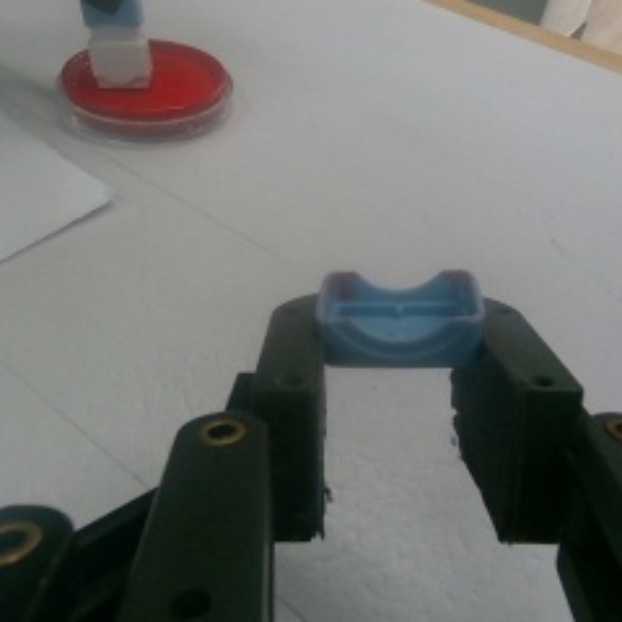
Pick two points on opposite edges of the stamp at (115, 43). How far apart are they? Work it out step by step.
Physical size ~ 2.4 cm
Edge pixels: (89, 47), (146, 39)
Apparent size = sqrt((146 - 89)**2 + (47 - 39)**2) = 58 px
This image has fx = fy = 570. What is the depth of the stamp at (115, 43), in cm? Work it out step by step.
Distance from the camera = focal length * physical size / apparent size = 570 * 2.4 / 58 = 23.6 cm
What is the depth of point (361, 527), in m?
0.146
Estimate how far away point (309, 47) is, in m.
0.339
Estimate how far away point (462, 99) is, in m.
0.318
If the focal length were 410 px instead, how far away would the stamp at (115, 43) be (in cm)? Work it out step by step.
Distance from the camera = focal length * physical size / apparent size = 410 * 2.4 / 58 = 17.0 cm
